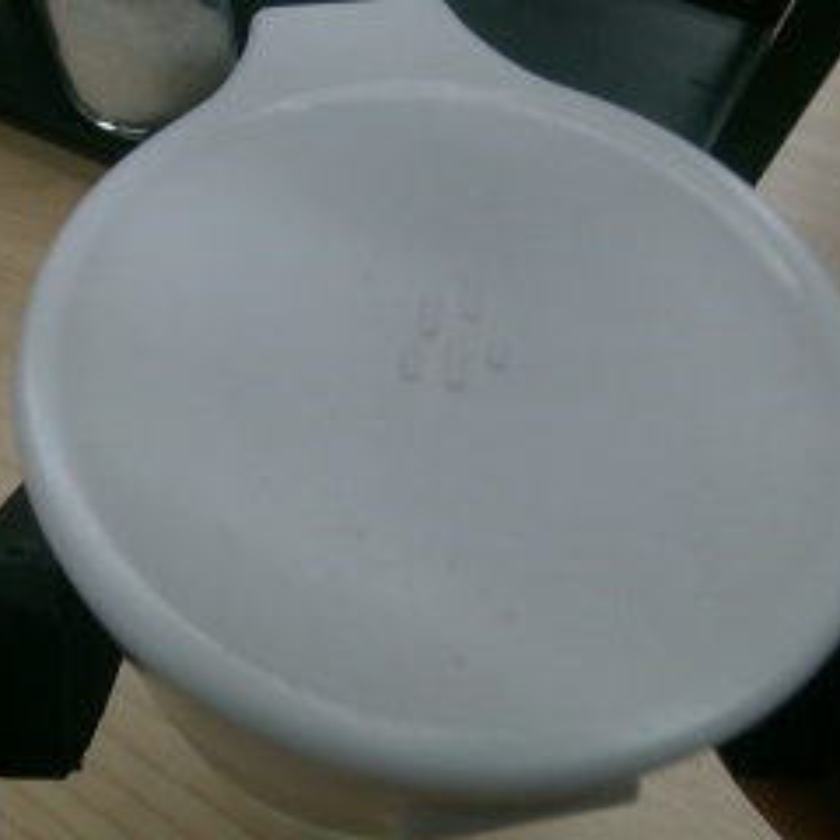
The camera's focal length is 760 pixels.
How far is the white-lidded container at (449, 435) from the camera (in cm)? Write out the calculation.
Physical size ≈ 7.9 cm
Opposite edges: (148, 143), (737, 732)
Size in the image = √((737 - 148)² + (732 - 143)²) = 833 px
Distance from the camera = focal length × physical size / size in the image = 760 × 7.9 / 833 = 7.2 cm
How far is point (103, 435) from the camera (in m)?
0.07
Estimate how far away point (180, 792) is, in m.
0.17
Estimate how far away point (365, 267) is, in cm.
7.7
